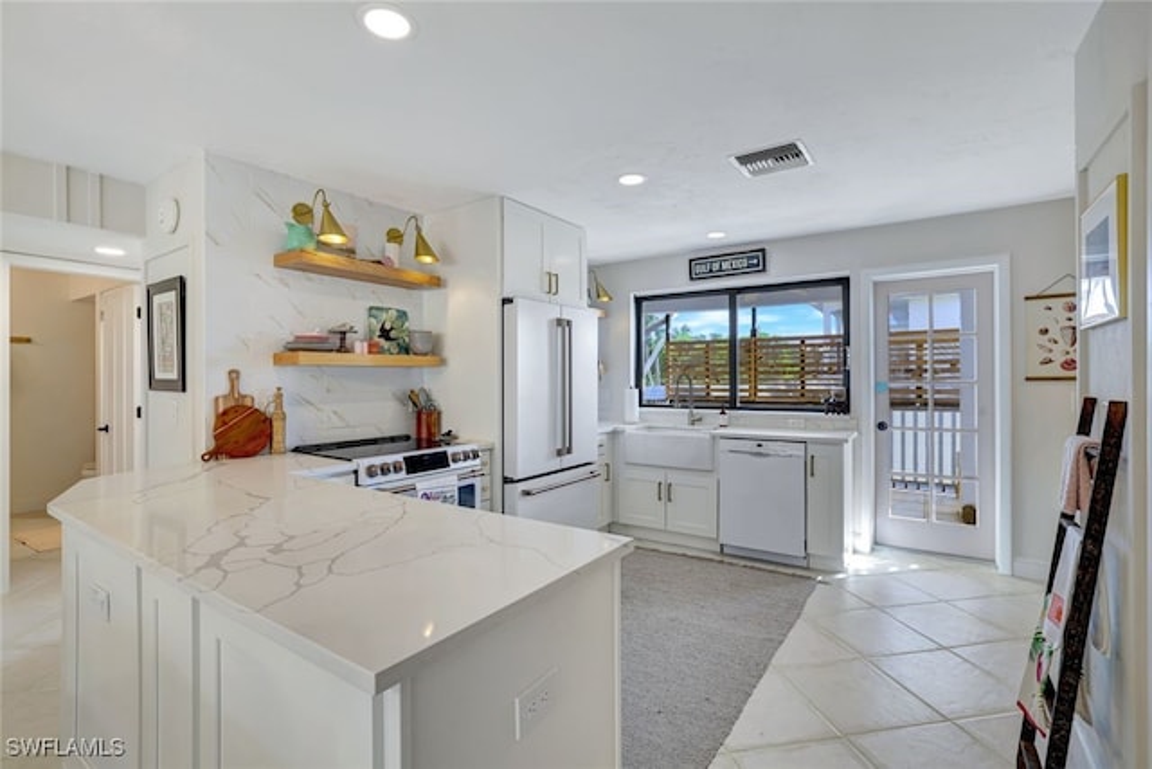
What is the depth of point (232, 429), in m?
2.69
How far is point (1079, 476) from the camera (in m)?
1.68
